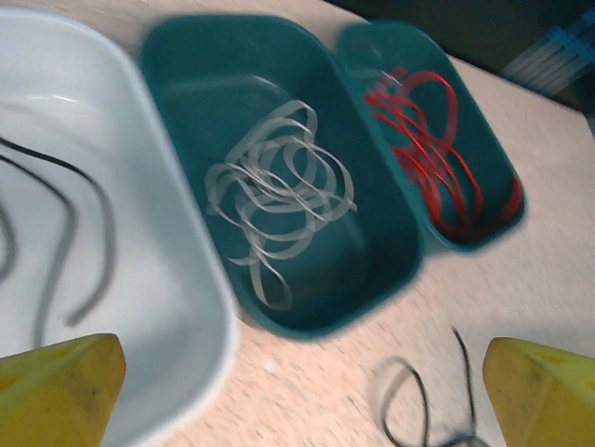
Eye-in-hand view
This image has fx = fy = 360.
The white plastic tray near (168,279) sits 24.7 cm from the camera.
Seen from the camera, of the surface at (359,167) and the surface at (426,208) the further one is the surface at (426,208).
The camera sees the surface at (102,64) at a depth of 23.1 cm.
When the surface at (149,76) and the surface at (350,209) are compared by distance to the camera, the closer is the surface at (149,76).
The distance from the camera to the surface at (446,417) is 31.2 cm.
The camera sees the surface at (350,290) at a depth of 30.1 cm.
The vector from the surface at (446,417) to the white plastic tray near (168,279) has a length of 26.2 cm.
